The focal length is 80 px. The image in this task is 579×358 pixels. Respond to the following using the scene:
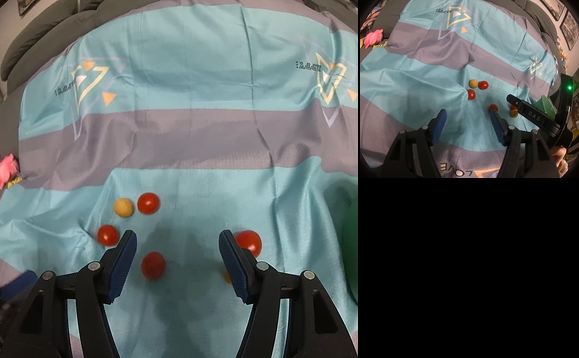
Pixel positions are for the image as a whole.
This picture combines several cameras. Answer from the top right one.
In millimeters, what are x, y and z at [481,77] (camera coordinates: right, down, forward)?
(39, -42, 276)

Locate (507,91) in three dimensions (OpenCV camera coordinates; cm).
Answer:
(14.9, 0.9, 30.4)

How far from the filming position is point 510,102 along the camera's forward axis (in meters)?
0.163

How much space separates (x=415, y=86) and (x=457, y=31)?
0.273 meters

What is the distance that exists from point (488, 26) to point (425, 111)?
41.4 centimetres

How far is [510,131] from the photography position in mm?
68

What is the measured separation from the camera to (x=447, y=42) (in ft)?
0.894

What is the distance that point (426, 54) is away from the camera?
25.1cm

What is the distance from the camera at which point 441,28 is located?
268 mm

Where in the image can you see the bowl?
(544,105)

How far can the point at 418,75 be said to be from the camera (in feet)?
0.604

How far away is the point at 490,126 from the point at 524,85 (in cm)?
27.7

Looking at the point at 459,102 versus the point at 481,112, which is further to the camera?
the point at 481,112

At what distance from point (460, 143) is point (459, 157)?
2.9cm

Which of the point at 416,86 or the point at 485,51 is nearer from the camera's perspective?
the point at 416,86

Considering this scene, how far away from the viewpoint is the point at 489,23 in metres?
0.293

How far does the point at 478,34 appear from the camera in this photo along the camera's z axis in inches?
13.04

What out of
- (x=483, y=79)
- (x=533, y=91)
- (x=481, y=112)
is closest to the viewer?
(x=481, y=112)

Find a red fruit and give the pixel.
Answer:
(493, 107)
